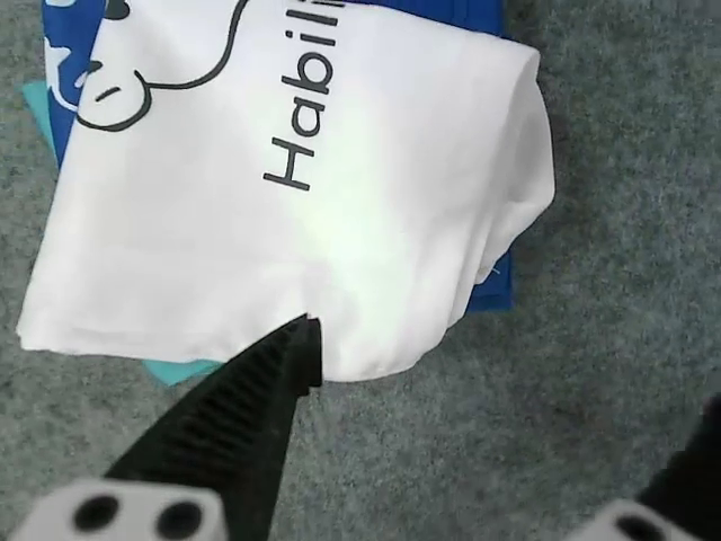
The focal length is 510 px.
Is it more than 30 cm from the camera to the blue shirt at 488,294?
no
Kindly provide the distance between the blue shirt at 488,294 and point 717,112.
13.4 cm
Depth difference? point 717,112 vs. point 237,422.
13.3 cm
Give me the depth of point 163,428.
9.1 cm
